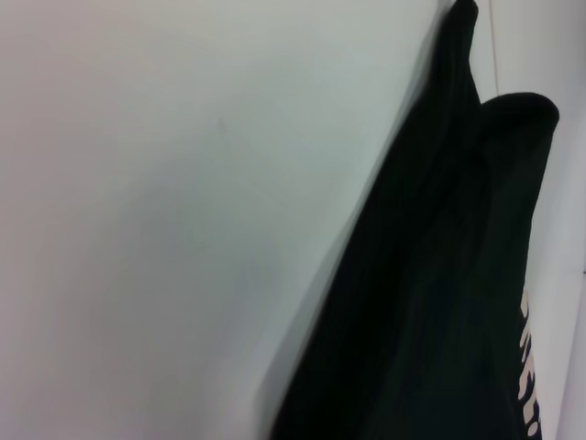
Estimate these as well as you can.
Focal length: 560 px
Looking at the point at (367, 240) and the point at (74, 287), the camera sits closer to the point at (74, 287).
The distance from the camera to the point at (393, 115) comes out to 224 mm.
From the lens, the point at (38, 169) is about 91 mm away.
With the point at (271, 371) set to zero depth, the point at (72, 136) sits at -62 mm.
